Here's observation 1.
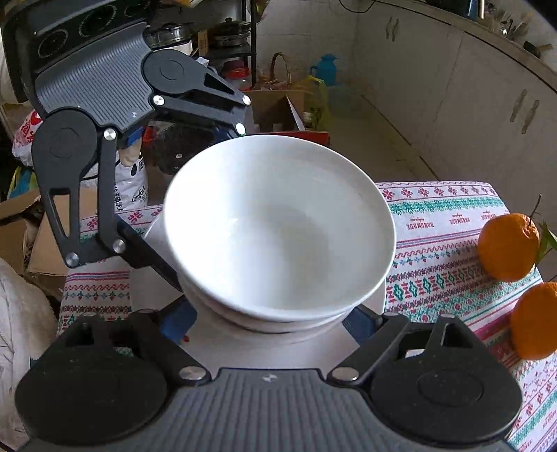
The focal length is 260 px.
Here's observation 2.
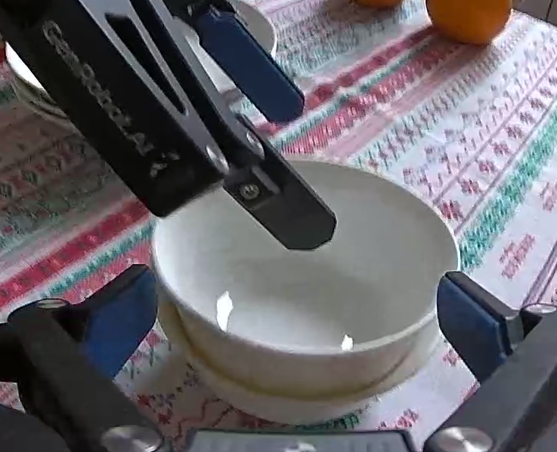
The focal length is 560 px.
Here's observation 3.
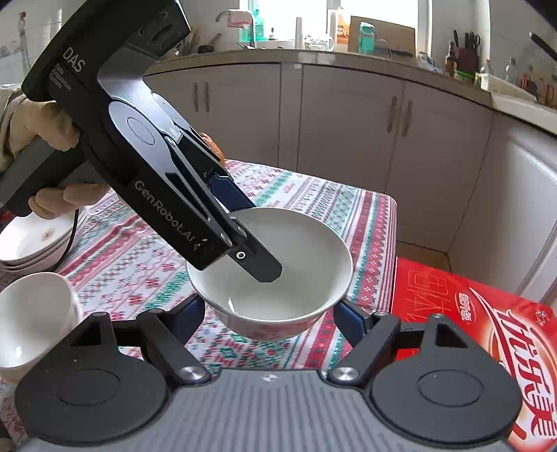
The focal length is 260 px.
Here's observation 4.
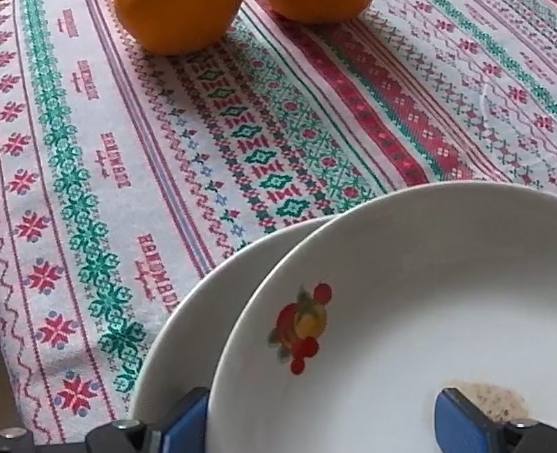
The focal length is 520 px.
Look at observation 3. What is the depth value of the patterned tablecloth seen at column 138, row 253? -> 29.9 cm
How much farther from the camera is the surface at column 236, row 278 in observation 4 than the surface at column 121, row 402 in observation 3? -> 12.3 cm
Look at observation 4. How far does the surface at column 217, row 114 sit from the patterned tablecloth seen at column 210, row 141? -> 2.1 cm
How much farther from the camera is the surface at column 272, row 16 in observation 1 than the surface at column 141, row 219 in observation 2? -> 77.4 cm
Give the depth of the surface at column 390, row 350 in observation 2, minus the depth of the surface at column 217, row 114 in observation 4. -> -12.3 cm
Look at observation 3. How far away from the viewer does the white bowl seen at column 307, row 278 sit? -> 18.5 cm
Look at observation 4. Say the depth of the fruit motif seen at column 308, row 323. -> 15.3 cm
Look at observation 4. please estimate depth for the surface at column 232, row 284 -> 16.0 cm
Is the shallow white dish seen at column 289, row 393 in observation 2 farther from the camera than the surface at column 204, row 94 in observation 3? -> no
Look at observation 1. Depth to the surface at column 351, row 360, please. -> 6.3 cm
